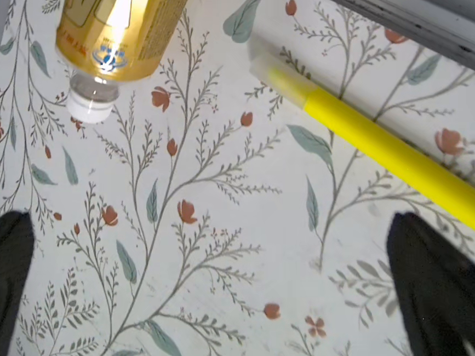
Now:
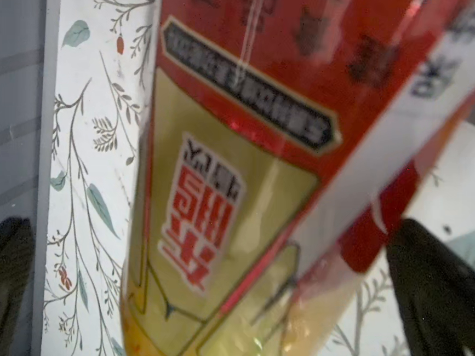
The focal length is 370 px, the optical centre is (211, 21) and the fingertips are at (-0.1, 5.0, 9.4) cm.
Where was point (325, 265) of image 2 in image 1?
out of view
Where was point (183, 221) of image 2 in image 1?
out of view
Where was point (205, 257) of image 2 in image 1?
out of view
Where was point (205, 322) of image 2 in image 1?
out of view
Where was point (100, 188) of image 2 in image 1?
[41, 42]
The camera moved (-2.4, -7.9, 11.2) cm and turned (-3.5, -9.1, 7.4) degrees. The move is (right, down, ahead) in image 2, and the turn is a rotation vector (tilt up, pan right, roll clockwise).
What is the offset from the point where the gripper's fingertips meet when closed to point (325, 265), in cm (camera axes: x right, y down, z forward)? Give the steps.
Same point in image 1: out of view, so can't triangulate
Estimated depth ≈ 7.2 cm
Right of the camera ≈ 2.2 cm
Down from the camera ≈ 4.5 cm
Offset = (right, down, depth) - fingertips = (2.2, 4.5, 7.2) - (-0.1, 5.0, 9.4) = (2.3, -0.5, -2.2) cm
If I closed now, would that point be between the fingertips? maybe
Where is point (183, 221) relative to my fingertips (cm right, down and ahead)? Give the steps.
Same point in image 1: out of view, so can't triangulate
Estimated depth ≈ 7.8 cm
Right of the camera ≈ -0.6 cm
Down from the camera ≈ 4.0 cm
Offset = (right, down, depth) - fingertips = (-0.6, 4.0, 7.8) - (-0.1, 5.0, 9.4) = (-0.5, -1.0, -1.6) cm
If I closed now, would that point be between the fingertips? maybe
